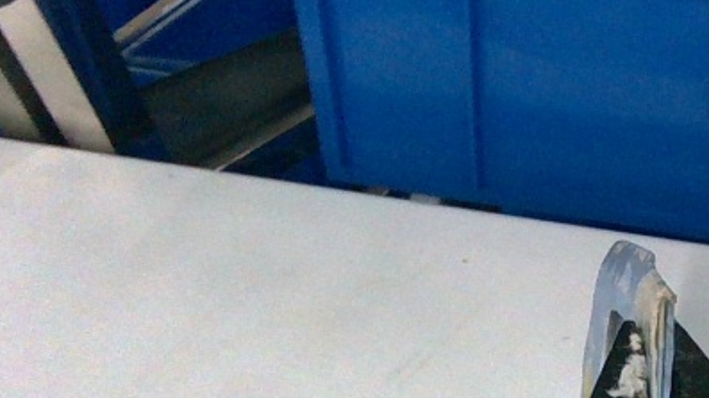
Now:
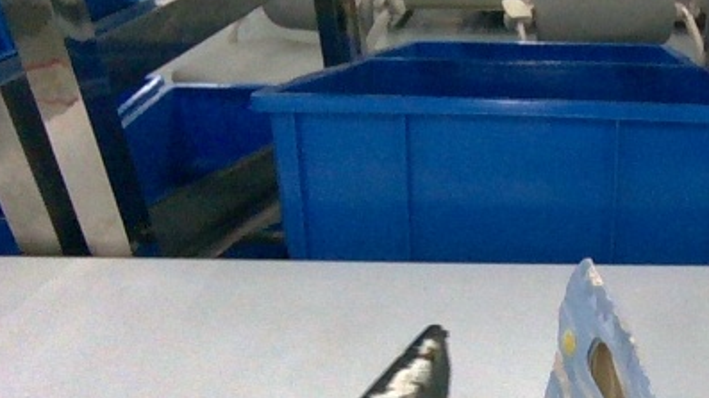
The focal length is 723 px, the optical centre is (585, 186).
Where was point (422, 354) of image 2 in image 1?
on the gripper
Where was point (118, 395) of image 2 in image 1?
out of view
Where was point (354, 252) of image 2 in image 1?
[403, 170]
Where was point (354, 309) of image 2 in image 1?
[356, 279]
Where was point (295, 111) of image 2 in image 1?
out of view
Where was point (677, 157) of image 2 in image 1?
out of view
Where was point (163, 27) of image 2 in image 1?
out of view
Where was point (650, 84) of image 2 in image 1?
out of view
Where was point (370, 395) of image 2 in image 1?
on the gripper
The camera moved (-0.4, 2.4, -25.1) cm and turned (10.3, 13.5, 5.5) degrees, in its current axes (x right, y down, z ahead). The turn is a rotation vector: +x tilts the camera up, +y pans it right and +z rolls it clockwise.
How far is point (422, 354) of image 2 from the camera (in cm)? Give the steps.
Match in image 1: it moves with the camera, so can't triangulate
Estimated depth: about 8.9 cm
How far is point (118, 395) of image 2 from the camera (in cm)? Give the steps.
Match in image 1: out of view, so can't triangulate
Estimated depth: about 46.7 cm
